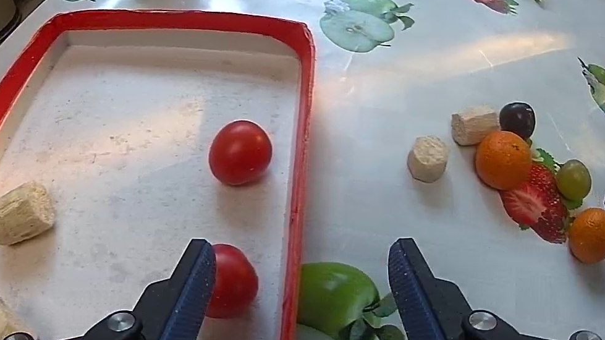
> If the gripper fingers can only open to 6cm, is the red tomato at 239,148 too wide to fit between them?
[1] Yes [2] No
2
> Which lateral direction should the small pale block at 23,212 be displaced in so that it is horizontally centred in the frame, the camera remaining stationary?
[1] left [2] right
2
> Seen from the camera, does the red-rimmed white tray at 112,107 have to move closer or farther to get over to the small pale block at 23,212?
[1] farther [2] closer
2
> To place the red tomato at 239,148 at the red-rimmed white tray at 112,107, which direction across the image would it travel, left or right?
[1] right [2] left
2
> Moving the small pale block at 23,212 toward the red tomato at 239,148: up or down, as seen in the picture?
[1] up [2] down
1
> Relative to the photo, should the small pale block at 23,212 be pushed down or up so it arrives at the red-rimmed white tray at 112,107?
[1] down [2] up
2
